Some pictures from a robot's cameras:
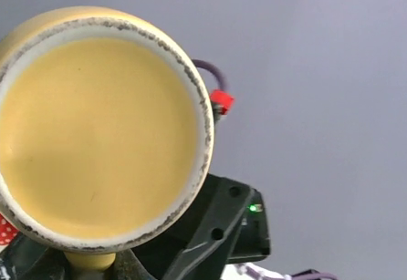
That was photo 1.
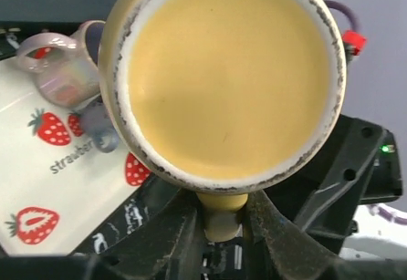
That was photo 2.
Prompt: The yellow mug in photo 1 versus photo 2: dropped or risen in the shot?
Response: dropped

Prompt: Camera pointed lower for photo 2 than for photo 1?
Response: yes

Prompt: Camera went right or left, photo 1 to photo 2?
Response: left

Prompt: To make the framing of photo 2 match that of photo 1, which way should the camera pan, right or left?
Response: right

